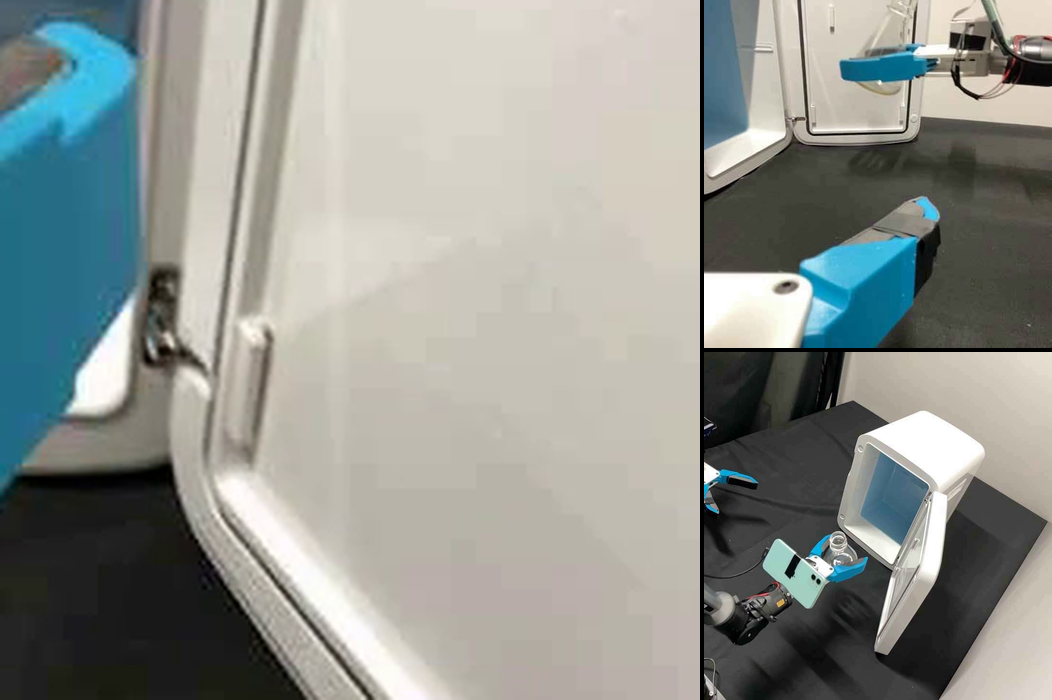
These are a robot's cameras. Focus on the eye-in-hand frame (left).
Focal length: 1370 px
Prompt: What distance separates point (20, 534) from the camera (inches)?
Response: Approx. 15.7 in

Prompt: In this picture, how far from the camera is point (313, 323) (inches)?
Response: Approx. 13.1 in

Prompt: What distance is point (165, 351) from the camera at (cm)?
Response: Approx. 38.9 cm

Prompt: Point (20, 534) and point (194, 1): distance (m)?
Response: Approx. 0.162 m

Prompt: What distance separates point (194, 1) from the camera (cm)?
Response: Approx. 35.1 cm

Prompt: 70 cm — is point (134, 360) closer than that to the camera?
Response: Yes

